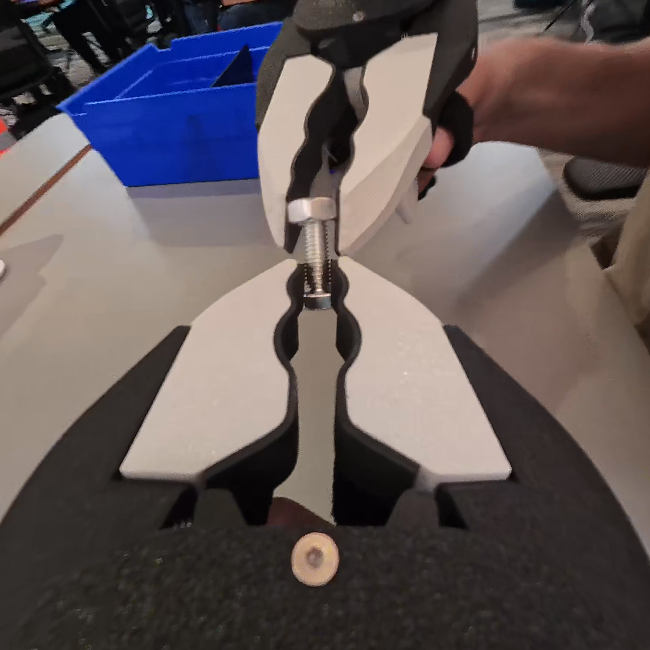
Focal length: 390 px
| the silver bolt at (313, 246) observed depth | 13.1 cm |
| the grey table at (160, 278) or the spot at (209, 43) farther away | the spot at (209, 43) |
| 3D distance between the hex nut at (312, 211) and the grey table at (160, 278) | 25.2 cm |
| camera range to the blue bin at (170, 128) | 37.3 cm |
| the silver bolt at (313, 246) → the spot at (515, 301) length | 18.7 cm |
